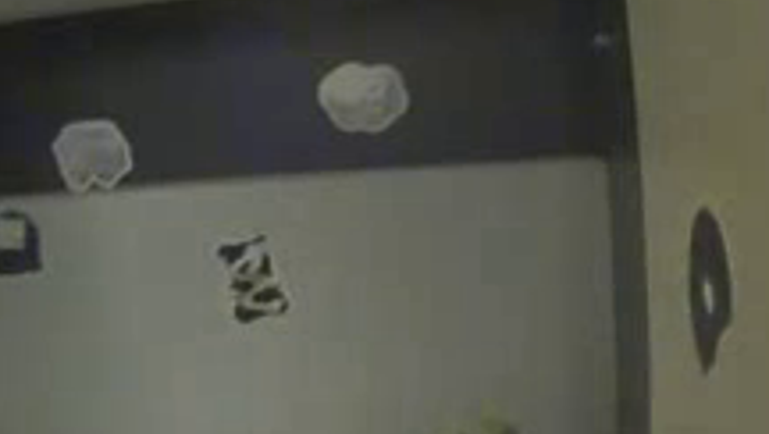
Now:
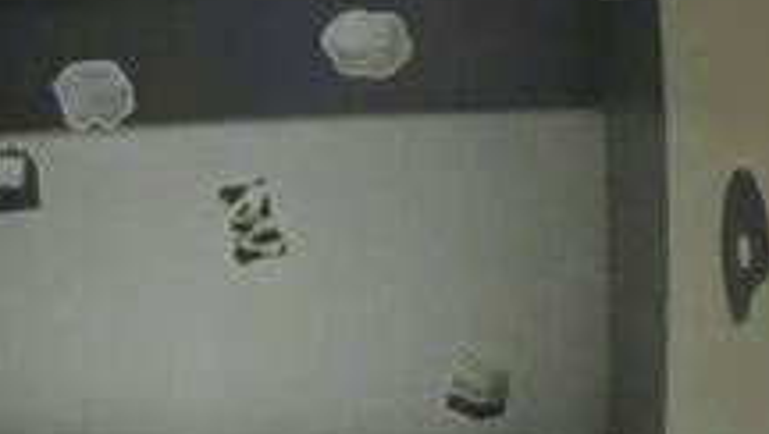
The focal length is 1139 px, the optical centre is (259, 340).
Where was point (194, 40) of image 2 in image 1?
[190, 98]
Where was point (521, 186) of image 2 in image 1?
[518, 239]
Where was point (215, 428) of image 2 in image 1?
out of view
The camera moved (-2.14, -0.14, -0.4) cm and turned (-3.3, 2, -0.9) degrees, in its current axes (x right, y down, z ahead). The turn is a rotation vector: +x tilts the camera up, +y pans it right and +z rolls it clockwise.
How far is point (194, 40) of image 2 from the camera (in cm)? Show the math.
Same point in image 1: (190, 98)
Lens distortion: too large to triangulate
Depth ≈ 63.1 cm
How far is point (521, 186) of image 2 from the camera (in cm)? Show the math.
Same point in image 1: (518, 239)
Lens distortion: too large to triangulate
Depth ≈ 61.7 cm
